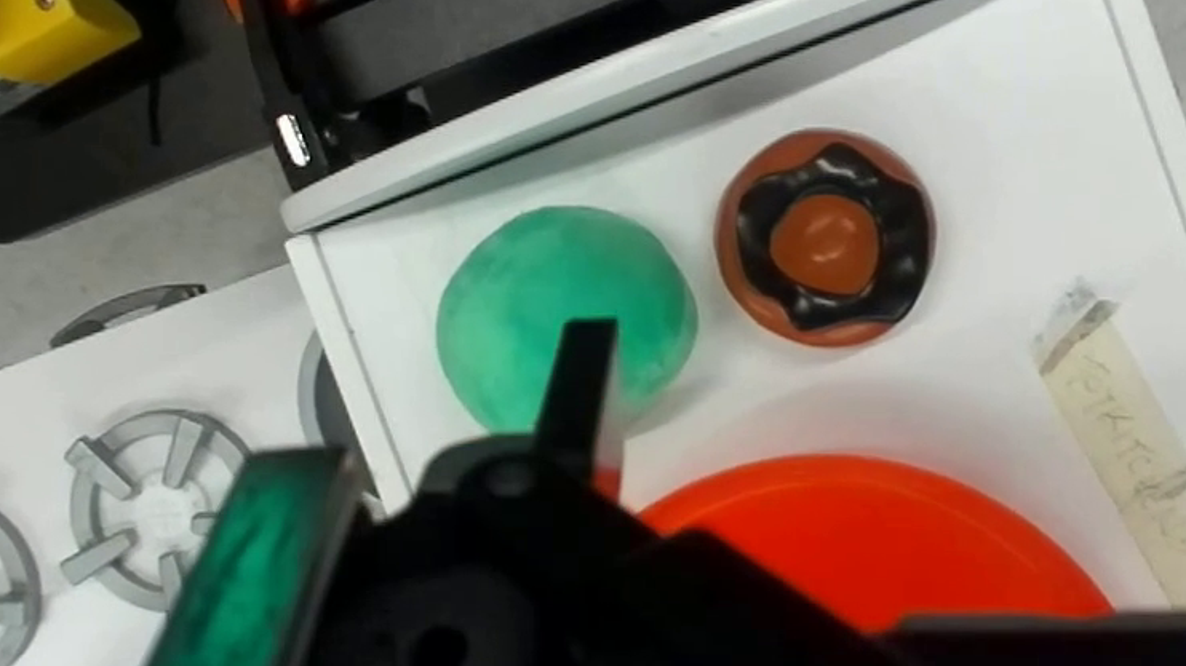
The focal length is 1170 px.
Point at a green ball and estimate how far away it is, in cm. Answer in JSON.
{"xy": [539, 283], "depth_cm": 28.9}
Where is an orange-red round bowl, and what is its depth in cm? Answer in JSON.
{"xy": [859, 539], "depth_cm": 32.9}
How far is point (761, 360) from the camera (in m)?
0.343
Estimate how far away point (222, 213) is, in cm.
122.8
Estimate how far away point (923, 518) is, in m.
0.326
